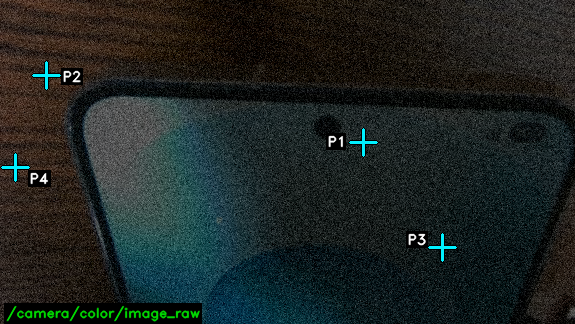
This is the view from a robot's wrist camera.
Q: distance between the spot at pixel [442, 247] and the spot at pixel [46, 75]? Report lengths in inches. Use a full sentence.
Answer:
The segment joining the spot at pixel [442, 247] and the spot at pixel [46, 75] has a length of 2.5 inches.
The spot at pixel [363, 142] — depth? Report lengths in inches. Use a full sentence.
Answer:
The spot at pixel [363, 142] has a depth from the camera of 2.3 inches.
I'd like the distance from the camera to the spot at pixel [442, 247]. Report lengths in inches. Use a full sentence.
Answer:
The z-distance from the camera to the spot at pixel [442, 247] is 2.7 inches.
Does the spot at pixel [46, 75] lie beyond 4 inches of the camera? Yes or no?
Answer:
no
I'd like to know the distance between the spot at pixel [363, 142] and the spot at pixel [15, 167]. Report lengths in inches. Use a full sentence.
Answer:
distance from the spot at pixel [363, 142] to the spot at pixel [15, 167] is roughly 2.2 inches
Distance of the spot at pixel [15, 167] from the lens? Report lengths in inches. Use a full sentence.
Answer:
Looking through the camera, the spot at pixel [15, 167] is about 3.0 inches away.
